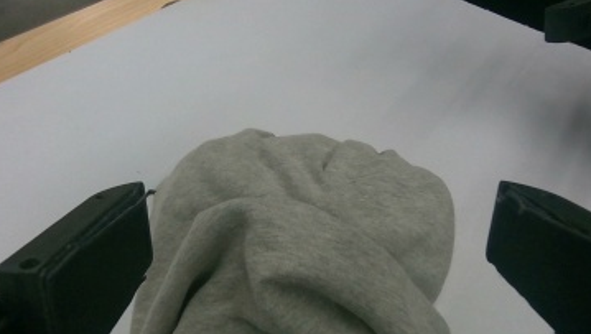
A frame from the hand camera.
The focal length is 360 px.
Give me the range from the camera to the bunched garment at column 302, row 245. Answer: 119 mm
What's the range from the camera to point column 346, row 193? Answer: 159 mm
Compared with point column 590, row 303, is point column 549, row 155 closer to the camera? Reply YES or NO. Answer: NO
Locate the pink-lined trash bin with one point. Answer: This photo doesn't show any pink-lined trash bin.
